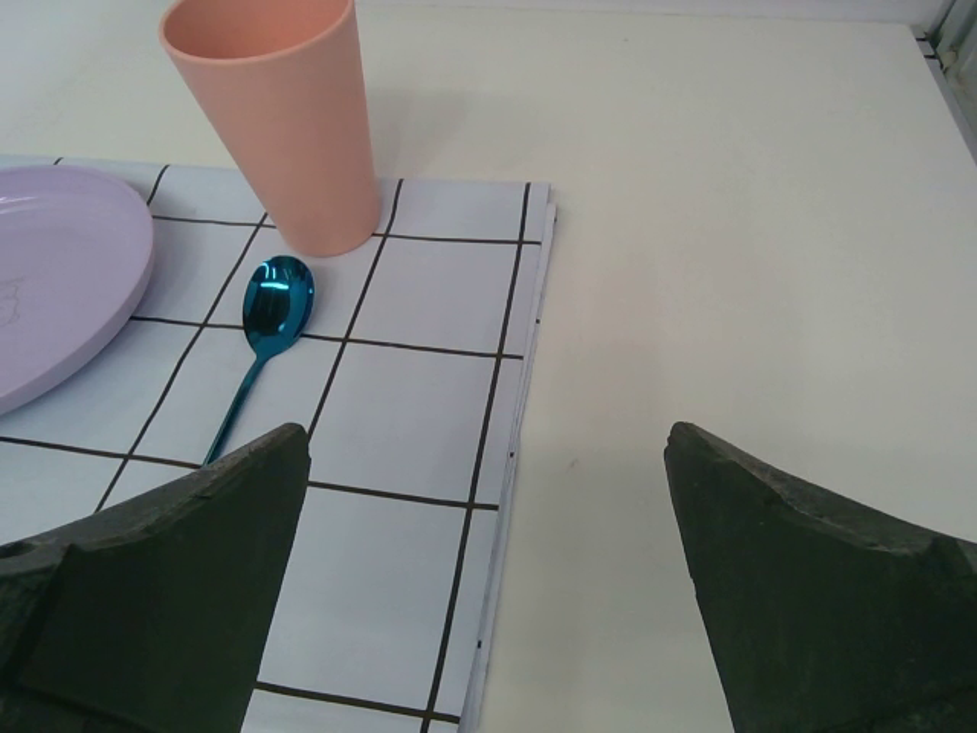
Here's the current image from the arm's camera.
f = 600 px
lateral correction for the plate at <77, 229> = left
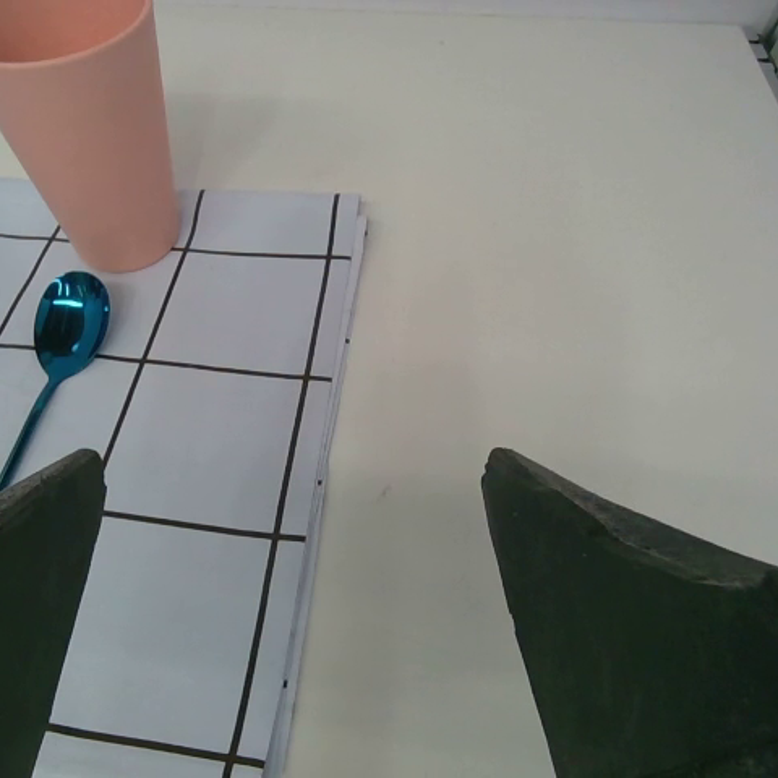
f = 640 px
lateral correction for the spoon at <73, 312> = left
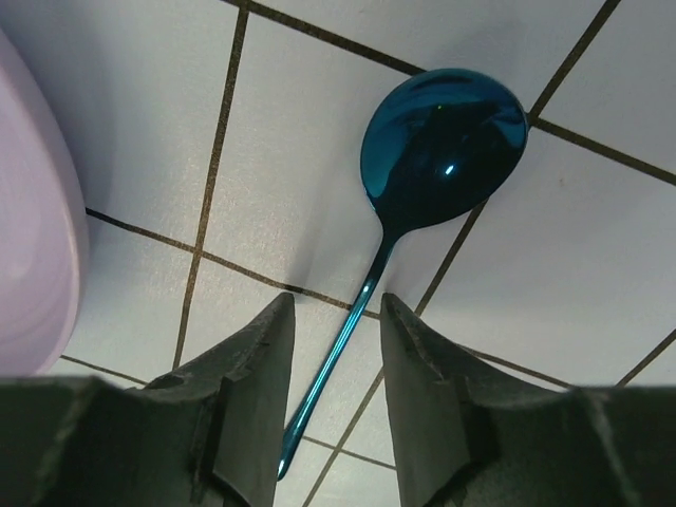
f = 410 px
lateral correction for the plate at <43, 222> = left
